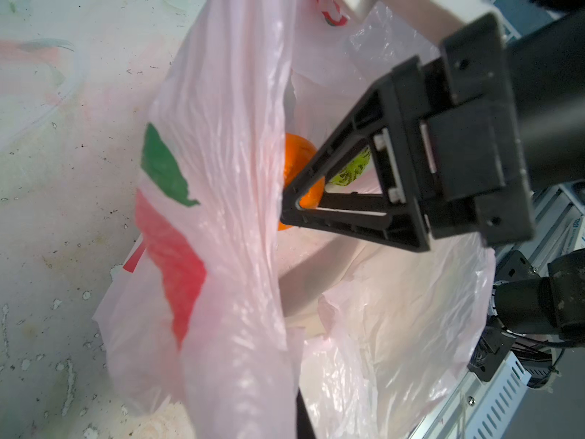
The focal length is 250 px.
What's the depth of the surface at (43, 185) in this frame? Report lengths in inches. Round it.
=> 10 inches
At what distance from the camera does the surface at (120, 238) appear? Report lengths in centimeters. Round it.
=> 25 centimeters
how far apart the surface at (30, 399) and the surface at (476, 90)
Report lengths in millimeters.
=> 348 millimeters
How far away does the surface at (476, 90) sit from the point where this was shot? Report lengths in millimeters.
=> 92 millimeters
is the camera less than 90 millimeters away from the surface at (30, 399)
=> No
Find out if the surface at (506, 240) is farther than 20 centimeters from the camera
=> No
